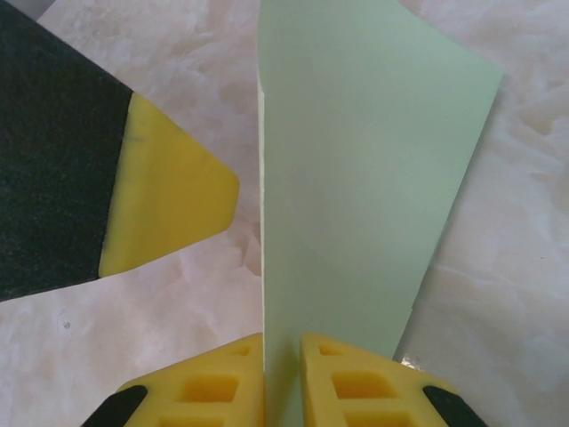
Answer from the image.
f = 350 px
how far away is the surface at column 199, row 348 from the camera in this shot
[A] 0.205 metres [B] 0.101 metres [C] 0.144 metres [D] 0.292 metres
C
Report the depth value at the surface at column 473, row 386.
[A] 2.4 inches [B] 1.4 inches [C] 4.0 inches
C
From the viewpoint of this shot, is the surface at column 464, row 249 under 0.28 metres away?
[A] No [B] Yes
B
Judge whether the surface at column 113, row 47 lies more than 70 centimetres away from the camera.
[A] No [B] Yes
A
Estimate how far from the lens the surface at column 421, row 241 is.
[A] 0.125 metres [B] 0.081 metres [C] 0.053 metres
A
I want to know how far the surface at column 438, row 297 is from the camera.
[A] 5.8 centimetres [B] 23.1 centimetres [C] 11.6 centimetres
C
